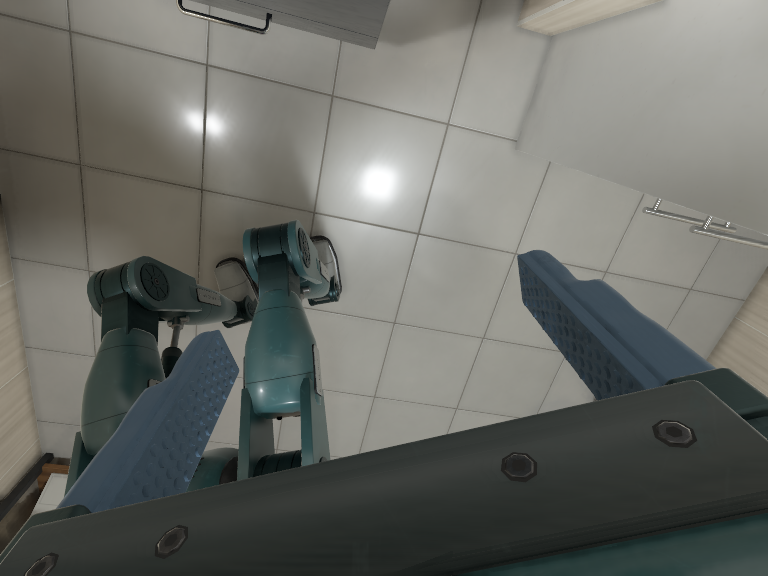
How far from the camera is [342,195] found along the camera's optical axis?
1.127 metres

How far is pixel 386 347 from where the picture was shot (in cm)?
134.5

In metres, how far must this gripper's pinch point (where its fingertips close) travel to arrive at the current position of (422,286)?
1.112

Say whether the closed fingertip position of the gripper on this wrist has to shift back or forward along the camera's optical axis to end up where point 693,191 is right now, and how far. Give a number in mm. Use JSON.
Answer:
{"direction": "forward", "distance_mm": 361}

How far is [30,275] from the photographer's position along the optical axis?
117.6 cm

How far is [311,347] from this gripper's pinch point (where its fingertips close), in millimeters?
503

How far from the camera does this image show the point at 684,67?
1.851 feet

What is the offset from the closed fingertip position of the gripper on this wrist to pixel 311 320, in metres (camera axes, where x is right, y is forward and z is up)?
(-0.224, 1.135, -0.092)

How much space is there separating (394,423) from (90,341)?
1.030m

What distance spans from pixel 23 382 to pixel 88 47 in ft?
3.378

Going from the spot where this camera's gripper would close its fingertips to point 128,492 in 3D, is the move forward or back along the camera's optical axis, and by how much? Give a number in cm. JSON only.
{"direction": "back", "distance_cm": 6.0}

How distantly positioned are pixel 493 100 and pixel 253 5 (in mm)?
607

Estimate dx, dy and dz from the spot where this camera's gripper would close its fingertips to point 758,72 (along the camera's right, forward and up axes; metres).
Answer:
(0.423, 0.305, 0.251)

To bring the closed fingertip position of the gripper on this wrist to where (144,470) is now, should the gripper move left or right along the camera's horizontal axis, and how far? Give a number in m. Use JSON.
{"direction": "left", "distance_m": 0.053}

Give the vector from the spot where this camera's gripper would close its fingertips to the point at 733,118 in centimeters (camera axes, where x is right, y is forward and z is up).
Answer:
(41.3, 32.5, 20.8)

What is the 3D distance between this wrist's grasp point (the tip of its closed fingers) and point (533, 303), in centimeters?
5.7

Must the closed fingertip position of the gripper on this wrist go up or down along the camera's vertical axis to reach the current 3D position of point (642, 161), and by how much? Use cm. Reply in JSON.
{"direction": "up", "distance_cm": 19.9}

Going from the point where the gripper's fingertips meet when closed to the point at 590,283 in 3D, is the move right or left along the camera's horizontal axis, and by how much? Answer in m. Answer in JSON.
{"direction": "right", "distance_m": 0.063}

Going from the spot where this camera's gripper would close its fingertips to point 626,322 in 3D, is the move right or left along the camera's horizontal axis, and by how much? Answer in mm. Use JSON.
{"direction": "right", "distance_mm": 62}

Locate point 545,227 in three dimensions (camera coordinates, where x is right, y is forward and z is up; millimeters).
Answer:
(473, 1198, 177)
